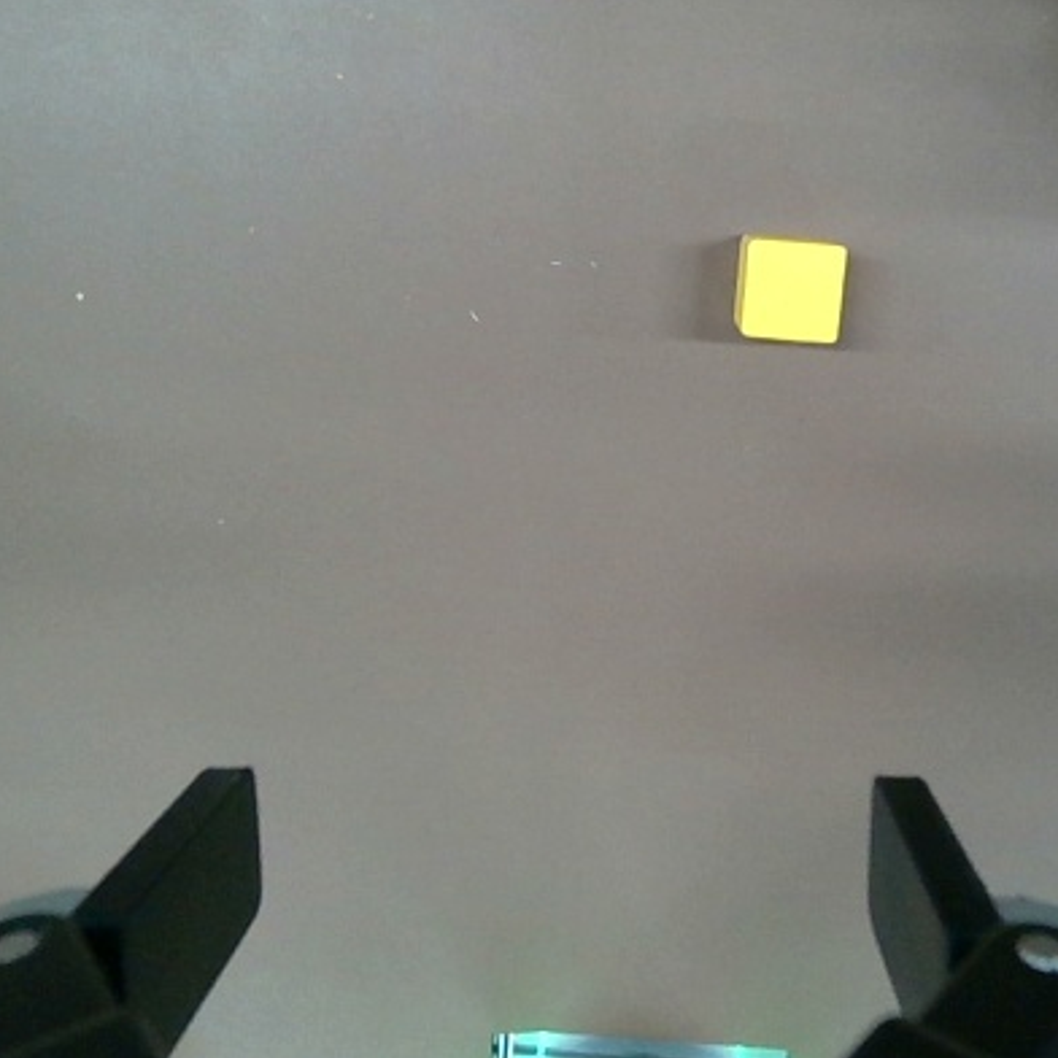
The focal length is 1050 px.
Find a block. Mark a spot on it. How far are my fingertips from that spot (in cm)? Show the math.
Where the fingertips would meet: at (574, 802), depth ≈ 16.4 cm
Block: at (789, 276), depth ≈ 52.9 cm
Forward = object depth − fingertip depth = 52.9 − 16.4 = 36.5 cm
Right of the fingertips ≈ 8.4 cm
Down from the fingertips ≈ -13.4 cm
Straight-line distance = √(forward² + right² + down²) = √(36.5² + 8.4² + (-13.4)²) = 39.8 cm
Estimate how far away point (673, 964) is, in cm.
68.1
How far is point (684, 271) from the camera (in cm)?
57.7
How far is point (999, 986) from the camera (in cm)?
10.0
